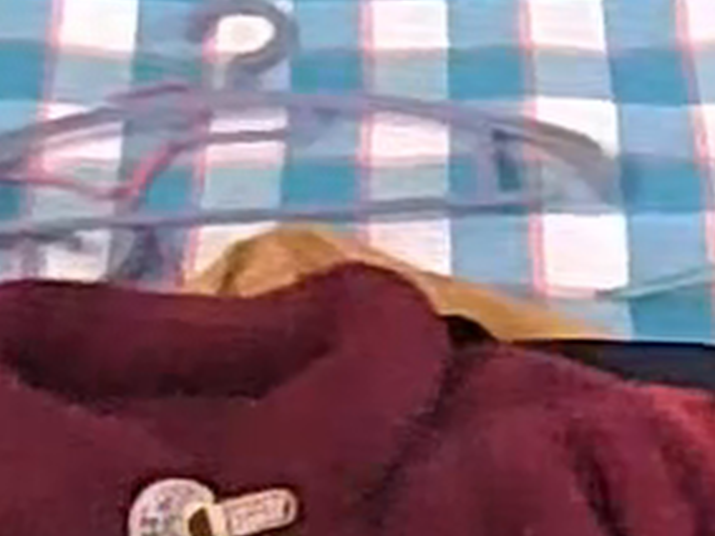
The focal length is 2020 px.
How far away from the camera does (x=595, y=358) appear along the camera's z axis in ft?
3.01

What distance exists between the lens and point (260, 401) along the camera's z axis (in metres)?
0.91

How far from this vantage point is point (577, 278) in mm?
1020

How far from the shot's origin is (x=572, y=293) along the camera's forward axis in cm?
100.9

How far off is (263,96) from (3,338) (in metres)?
0.28

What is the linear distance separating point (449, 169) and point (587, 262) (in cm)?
9.8

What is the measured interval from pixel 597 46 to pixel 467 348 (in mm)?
266

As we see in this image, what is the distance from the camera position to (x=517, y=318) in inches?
37.03

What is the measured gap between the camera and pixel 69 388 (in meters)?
0.88

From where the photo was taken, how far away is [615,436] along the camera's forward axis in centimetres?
90.8

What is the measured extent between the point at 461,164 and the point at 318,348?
7.76 inches

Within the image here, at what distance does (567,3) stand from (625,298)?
0.690 feet

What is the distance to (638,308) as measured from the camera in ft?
3.31

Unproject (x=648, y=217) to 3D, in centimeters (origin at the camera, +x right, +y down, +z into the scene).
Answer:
(15.0, -2.6, 103.9)

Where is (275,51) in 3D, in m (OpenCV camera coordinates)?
(-0.046, -0.122, 1.134)

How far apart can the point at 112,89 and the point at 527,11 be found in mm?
239

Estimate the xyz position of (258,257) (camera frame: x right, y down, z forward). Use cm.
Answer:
(-5.1, -0.5, 104.3)

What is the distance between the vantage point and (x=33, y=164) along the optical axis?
1.09 meters
